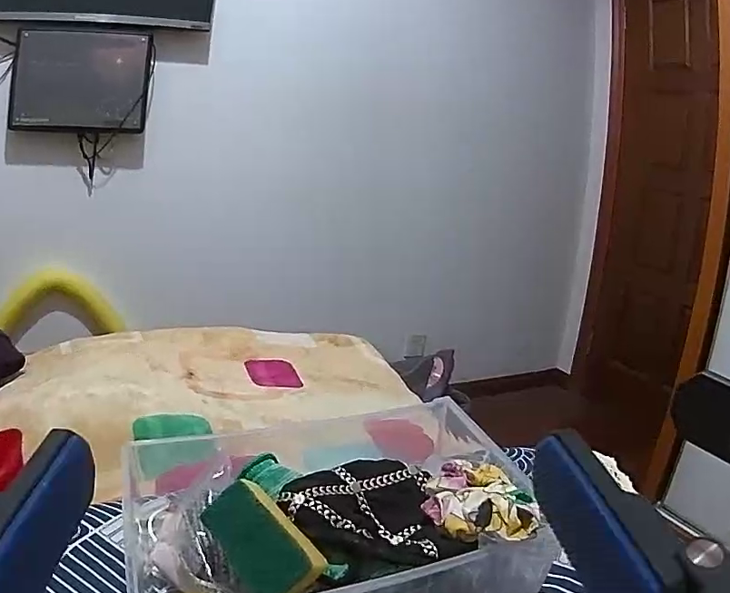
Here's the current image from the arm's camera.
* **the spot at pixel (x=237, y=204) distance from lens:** 5.5 ft
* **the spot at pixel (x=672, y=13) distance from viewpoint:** 6.0 ft
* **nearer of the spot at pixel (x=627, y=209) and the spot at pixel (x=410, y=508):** the spot at pixel (x=410, y=508)
